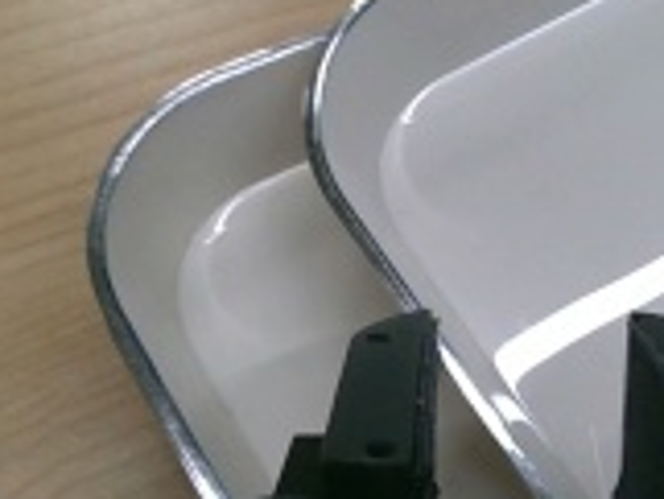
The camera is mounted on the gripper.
What's the depth of the spot at (x=105, y=146) in this frame? Reply in plain English. In this image, the depth of the spot at (x=105, y=146) is roughly 6.3 in.
distance from camera to the spot at (x=488, y=237)? Reply in plain English. The spot at (x=488, y=237) lies at roughly 5.5 in from the camera.
How much distance separates the camera from the spot at (x=546, y=233)? Reply in plain English. From where the picture was taken, the spot at (x=546, y=233) is about 5.6 in away.
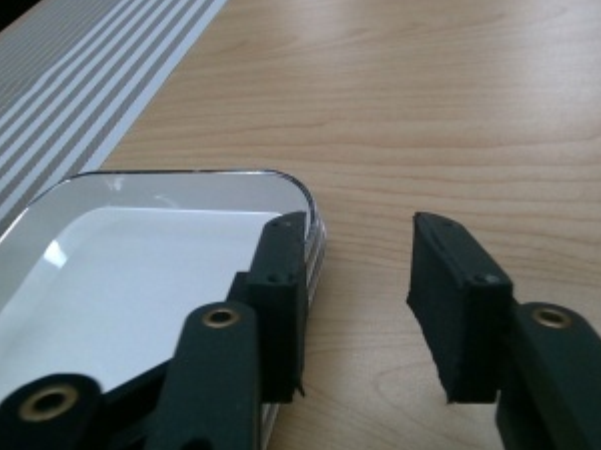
What's the depth of the spot at (x=583, y=267) in this frame? Reply in plain English. In this image, the depth of the spot at (x=583, y=267) is roughly 5.6 in.
distance from camera to the spot at (x=163, y=203)? Reply in plain English. The spot at (x=163, y=203) lies at roughly 8.5 in from the camera.
How much distance separates the camera from the spot at (x=573, y=113)? Reply in plain English. From where the picture was taken, the spot at (x=573, y=113) is about 7.3 in away.
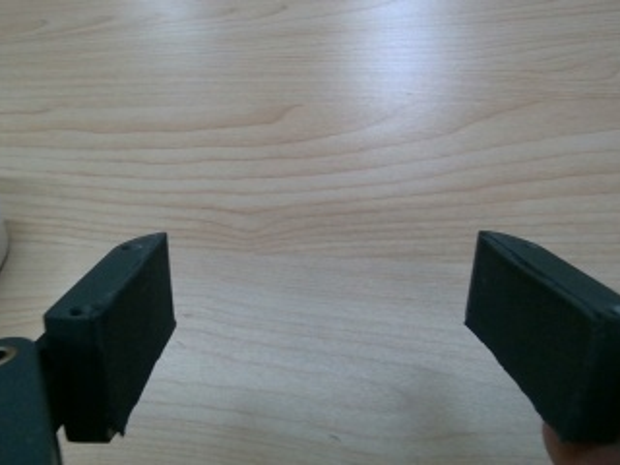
What's the depth of the spot at (x=431, y=123) in this frame? Reply in plain English. In this image, the depth of the spot at (x=431, y=123) is roughly 7.5 in.
distance from camera to the spot at (x=303, y=165)? Reply in plain English. The spot at (x=303, y=165) lies at roughly 7.1 in from the camera.
How much distance separates the camera from the spot at (x=314, y=264)? Reply in plain English. From where the picture was taken, the spot at (x=314, y=264) is about 6.0 in away.
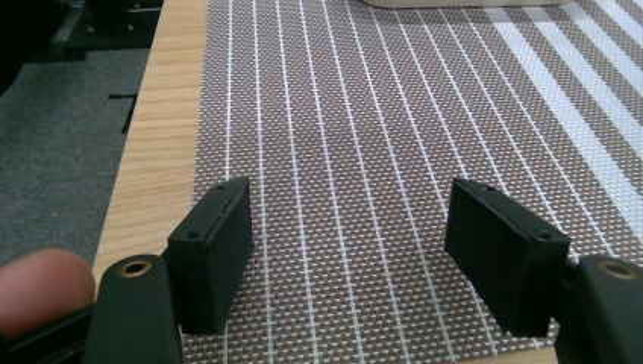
What's the depth of the spot at (x=55, y=31) in this frame? Reply in plain English. In this image, the depth of the spot at (x=55, y=31) is roughly 44.3 in.
distance from camera to the spot at (x=442, y=231)? Reply in plain English. The spot at (x=442, y=231) lies at roughly 4.4 in from the camera.
How much distance separates the camera from the spot at (x=94, y=29)? Reply in plain English. From where the picture was taken, the spot at (x=94, y=29) is about 46.0 in away.
